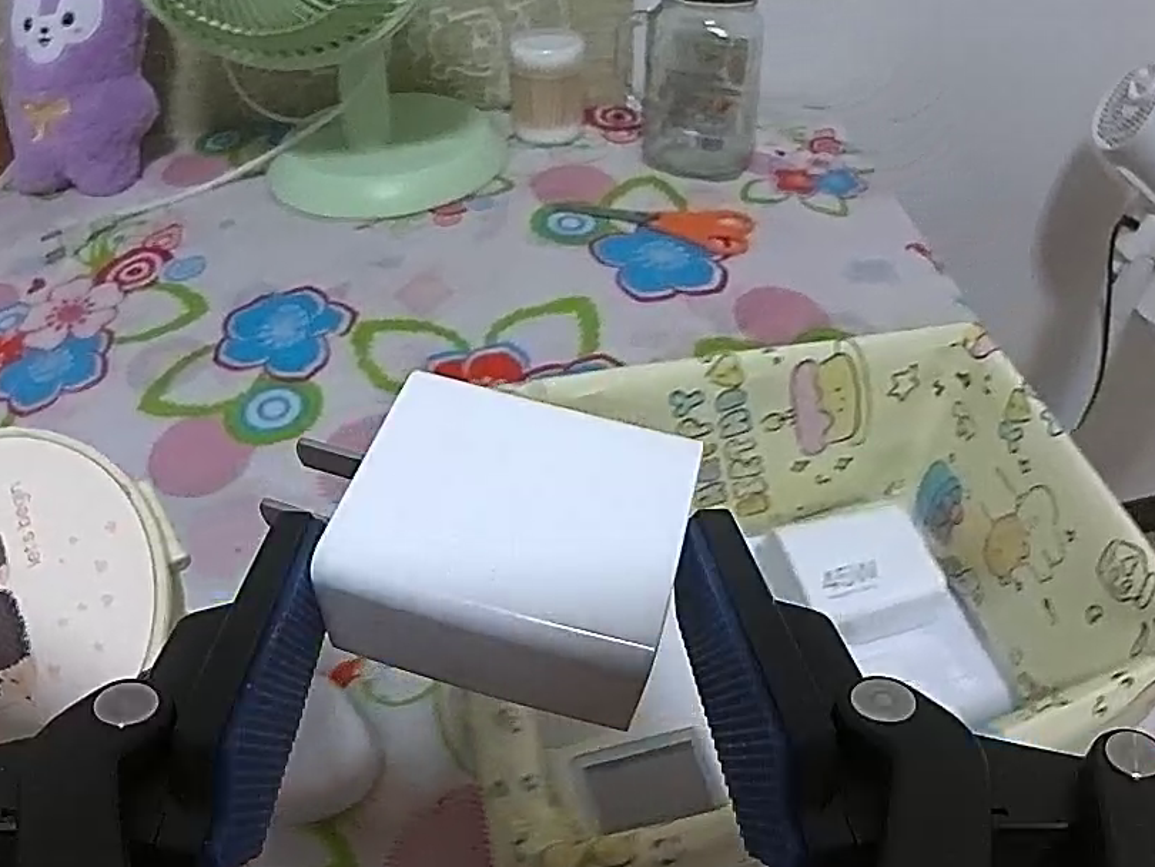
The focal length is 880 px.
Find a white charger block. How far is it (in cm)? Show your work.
Position in the image: (509, 548)
Edges: (339, 504), (672, 589)
Apparent size = sqrt((672 - 339)**2 + (589 - 504)**2) = 344 px
Actual size ~ 4.4 cm
Depth = focal length * actual size / apparent size = 880 * 4.4 / 344 = 11.3 cm
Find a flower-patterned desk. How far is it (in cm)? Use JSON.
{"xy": [281, 332], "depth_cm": 47.0}
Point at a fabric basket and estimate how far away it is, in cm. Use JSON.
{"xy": [1053, 475], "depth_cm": 24.0}
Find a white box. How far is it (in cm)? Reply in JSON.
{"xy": [867, 583], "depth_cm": 27.5}
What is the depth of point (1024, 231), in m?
0.779
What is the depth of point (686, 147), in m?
0.579
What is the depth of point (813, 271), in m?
0.496
